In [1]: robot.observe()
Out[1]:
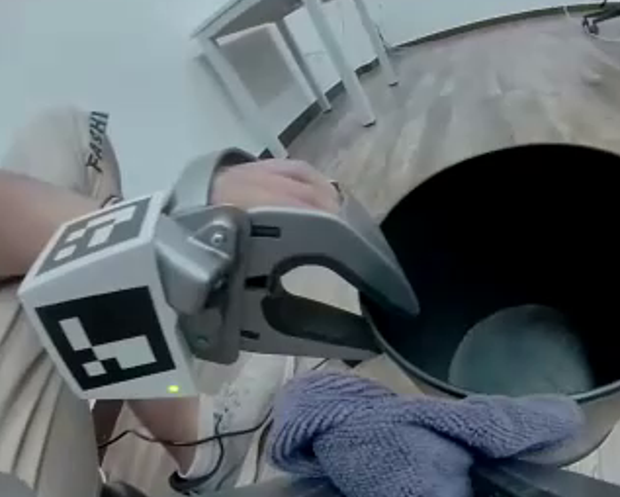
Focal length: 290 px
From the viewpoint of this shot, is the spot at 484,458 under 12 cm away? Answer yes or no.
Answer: yes
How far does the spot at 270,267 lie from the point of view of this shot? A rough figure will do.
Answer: 15 cm
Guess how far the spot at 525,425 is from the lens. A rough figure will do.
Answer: 6 cm
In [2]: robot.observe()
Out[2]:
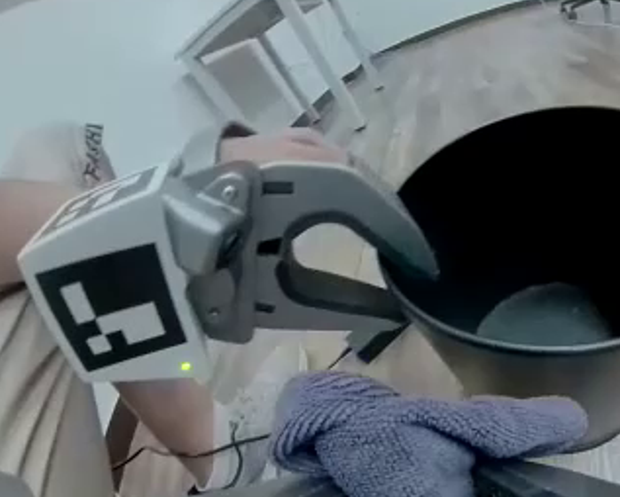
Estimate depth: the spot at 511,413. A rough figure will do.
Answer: 7 cm
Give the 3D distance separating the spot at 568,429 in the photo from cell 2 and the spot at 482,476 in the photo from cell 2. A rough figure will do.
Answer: 3 cm
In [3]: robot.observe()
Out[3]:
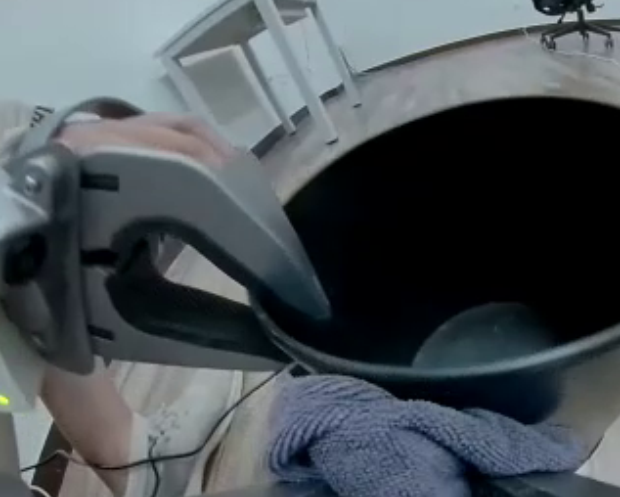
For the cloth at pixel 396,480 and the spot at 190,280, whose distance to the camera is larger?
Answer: the spot at 190,280
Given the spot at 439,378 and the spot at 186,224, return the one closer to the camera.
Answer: the spot at 439,378
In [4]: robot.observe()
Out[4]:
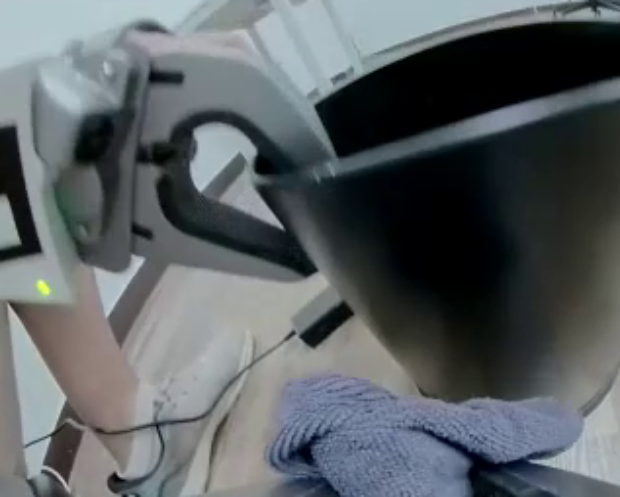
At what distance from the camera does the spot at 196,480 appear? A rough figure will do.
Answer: 34 cm
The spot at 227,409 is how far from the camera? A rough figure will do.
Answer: 42 cm
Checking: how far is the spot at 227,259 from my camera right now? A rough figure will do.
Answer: 17 cm
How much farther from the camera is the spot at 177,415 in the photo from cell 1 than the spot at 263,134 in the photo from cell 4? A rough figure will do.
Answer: 24 cm
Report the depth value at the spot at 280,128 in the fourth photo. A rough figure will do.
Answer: 13 cm
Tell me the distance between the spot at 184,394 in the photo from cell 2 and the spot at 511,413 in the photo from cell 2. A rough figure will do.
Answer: 40 cm
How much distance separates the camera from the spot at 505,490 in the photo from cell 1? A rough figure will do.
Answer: 5 cm
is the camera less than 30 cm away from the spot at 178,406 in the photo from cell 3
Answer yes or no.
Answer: no
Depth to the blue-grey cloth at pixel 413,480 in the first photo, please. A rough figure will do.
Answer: 6 cm
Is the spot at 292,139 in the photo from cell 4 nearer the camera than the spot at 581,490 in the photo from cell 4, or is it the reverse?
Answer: the spot at 581,490 in the photo from cell 4
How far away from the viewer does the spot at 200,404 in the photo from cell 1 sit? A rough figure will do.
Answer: 41 cm
